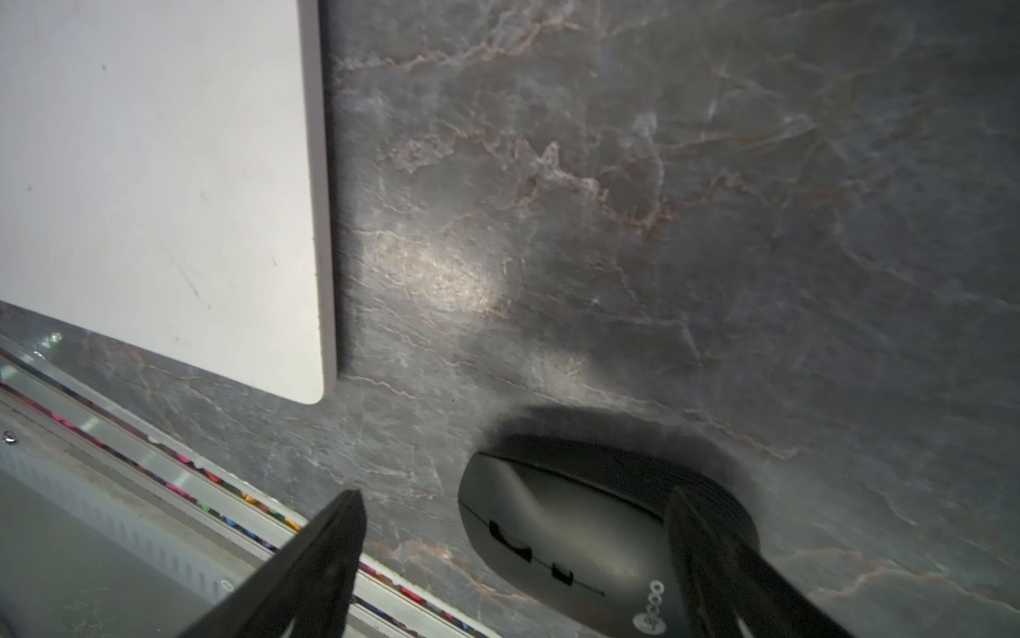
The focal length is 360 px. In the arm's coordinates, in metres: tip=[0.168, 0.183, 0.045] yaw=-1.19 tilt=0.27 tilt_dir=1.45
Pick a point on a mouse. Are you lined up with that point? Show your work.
Mouse: pixel (561, 503)
Spot straight below the gripper: (538, 425)
Offset right in the picture ≈ 0.011 m
Offset up in the picture ≈ -0.015 m
Picture right, in the arm's axes = (cos(yaw), sin(yaw)) = (cos(-1.19), sin(-1.19)) = (0.372, -0.928)
Picture up, in the arm's axes = (-sin(yaw), cos(yaw)) = (0.928, 0.372)
Move = offset right × picture right + offset up × picture up = 0.011 × (0.372, -0.928) + (-0.015) × (0.928, 0.372) = (-0.010, -0.016) m
Goal = tip + move = (0.168, 0.183) + (-0.010, -0.016) = (0.158, 0.167) m
Length of the move = √((-0.010)² + (-0.016)²) = 0.019 m
Lined up (within 0.02 m)? 0.019 < 0.02, so yes
